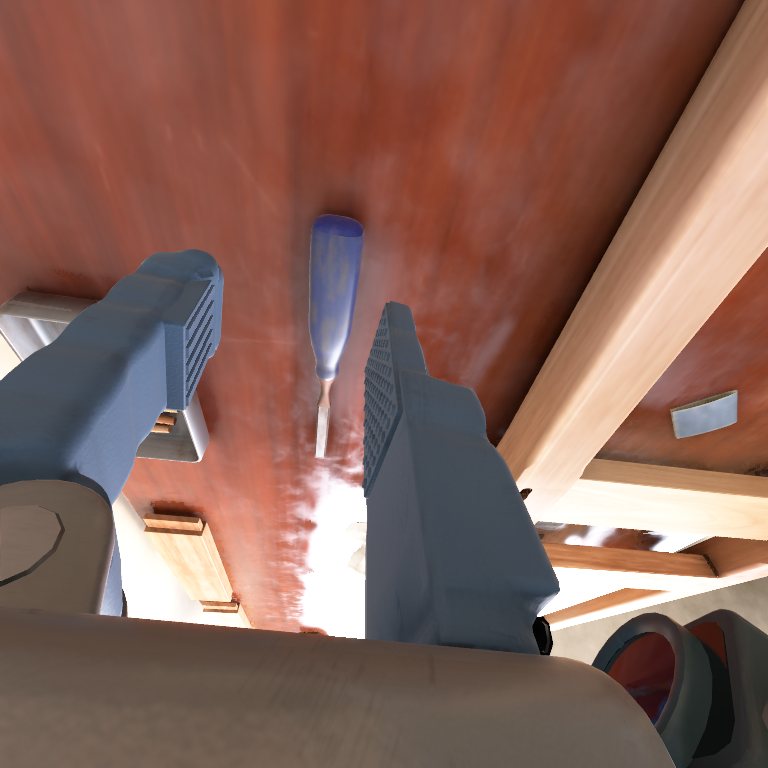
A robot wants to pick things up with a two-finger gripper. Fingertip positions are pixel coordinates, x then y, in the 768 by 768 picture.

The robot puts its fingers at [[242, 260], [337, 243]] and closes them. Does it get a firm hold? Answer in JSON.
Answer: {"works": false, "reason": "finger_hits_object"}

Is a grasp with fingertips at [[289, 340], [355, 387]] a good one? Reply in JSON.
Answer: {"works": true}

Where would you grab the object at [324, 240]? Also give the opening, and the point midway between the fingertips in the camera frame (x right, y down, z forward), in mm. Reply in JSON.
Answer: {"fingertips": [[303, 364], [351, 370]], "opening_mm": 40, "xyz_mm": [-48, -14, 307]}

